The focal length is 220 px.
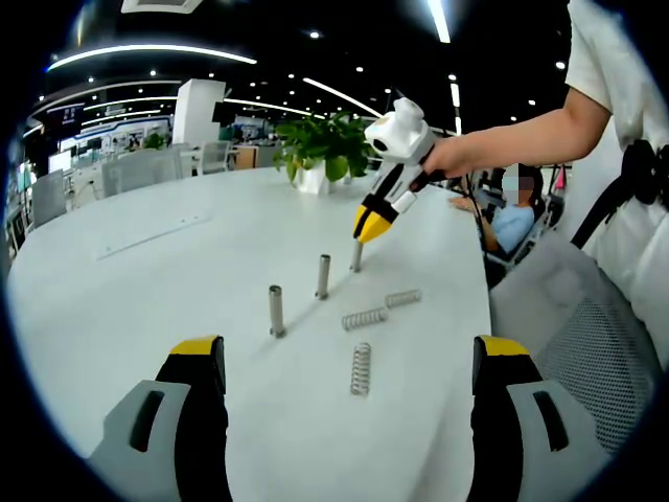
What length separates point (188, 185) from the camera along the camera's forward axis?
69.1 cm

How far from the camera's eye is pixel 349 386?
0.542 ft

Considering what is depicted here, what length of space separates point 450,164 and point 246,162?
510.6 centimetres

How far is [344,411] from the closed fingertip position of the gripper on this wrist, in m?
0.080

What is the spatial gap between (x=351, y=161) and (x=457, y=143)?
52.4 centimetres

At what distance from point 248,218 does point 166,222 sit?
0.207 meters

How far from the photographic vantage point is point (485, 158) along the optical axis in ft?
0.807

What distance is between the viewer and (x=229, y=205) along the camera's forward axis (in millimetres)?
534

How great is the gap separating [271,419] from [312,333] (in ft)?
0.347

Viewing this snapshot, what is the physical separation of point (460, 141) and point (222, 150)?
10.700ft

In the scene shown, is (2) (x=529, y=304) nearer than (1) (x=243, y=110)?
Yes

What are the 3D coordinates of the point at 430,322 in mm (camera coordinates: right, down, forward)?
(109, 99, 254)

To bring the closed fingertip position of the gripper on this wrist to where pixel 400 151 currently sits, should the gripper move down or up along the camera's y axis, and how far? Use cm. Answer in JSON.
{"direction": "up", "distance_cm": 17.7}

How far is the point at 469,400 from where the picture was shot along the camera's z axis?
150 mm

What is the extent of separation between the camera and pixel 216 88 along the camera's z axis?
411.1 cm

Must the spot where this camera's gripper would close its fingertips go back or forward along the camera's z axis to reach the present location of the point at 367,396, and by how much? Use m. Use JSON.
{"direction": "forward", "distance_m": 0.041}

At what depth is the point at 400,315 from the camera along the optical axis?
0.262 metres

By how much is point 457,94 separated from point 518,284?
536.2 centimetres

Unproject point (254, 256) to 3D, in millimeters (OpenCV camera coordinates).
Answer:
(-143, 19, 333)

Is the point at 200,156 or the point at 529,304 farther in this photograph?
the point at 200,156

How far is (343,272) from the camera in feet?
1.096

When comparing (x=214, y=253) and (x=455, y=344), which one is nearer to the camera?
(x=455, y=344)

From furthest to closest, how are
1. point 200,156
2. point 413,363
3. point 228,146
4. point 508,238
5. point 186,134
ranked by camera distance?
point 186,134 > point 228,146 > point 200,156 > point 508,238 > point 413,363

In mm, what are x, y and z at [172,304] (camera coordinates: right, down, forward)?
(-206, 72, 200)

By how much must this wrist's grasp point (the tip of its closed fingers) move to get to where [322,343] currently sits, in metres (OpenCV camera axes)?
(-0.025, 0.041, 0.092)

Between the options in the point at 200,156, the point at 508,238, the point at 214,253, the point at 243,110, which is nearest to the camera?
the point at 214,253

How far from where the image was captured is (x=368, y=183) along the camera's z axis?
3.751ft
